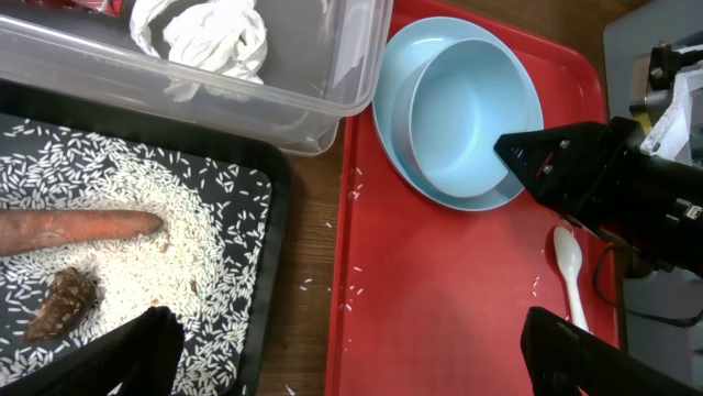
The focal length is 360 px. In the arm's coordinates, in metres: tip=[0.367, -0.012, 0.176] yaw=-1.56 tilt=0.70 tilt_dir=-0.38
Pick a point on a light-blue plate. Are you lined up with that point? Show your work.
Light-blue plate: at (433, 33)
Where the gripper would land if lowered straight down: (277, 288)
Gap right in the image ≈ 0.140 m
Gap up in the image ≈ 0.239 m
Image right, in the arm's axes = (cos(yaw), sin(yaw)) = (cos(-1.56), sin(-1.56)) = (0.011, -1.000)
Image up, in the arm's axes = (-sin(yaw), cos(yaw)) = (1.000, 0.011)
Move = gap right · image right + gap up · image up = 0.140 · (0.011, -1.000) + 0.239 · (1.000, 0.011) = (0.241, -0.137) m
New position = tip + move = (0.367, -0.012) + (0.241, -0.137) = (0.608, -0.149) m
Length of the move = √(0.241² + (-0.137)²) = 0.277 m
Lined up (within 0.02 m)? 0.277 ≥ 0.02, so no
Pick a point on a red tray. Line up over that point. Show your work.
Red tray: at (425, 334)
Where the gripper would land if lowered straight down: (277, 288)
Gap right in the image ≈ 0.128 m
Gap up in the image ≈ -0.040 m
Image right, in the arm's axes = (cos(yaw), sin(yaw)) = (cos(-1.56), sin(-1.56)) = (0.011, -1.000)
Image up, in the arm's axes = (-sin(yaw), cos(yaw)) = (1.000, 0.011)
Move = gap right · image right + gap up · image up = 0.128 · (0.011, -1.000) + (-0.040) · (1.000, 0.011) = (-0.039, -0.128) m
New position = tip + move = (0.367, -0.012) + (-0.039, -0.128) = (0.328, -0.140) m
Length of the move = √((-0.039)² + (-0.128)²) = 0.134 m
Lined up before the move (within 0.02 m)? 0.134 ≥ 0.02, so no
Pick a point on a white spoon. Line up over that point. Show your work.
White spoon: at (569, 257)
Where the gripper would land if lowered straight down: (277, 288)
Gap right in the image ≈ 0.289 m
Gap up in the image ≈ 0.025 m
Image right, in the arm's axes = (cos(yaw), sin(yaw)) = (cos(-1.56), sin(-1.56)) = (0.011, -1.000)
Image up, in the arm's axes = (-sin(yaw), cos(yaw)) = (1.000, 0.011)
Move = gap right · image right + gap up · image up = 0.289 · (0.011, -1.000) + 0.025 · (1.000, 0.011) = (0.028, -0.289) m
New position = tip + move = (0.367, -0.012) + (0.028, -0.289) = (0.395, -0.301) m
Length of the move = √(0.028² + (-0.289)²) = 0.290 m
Lined up before the move (within 0.02 m)? 0.290 ≥ 0.02, so no
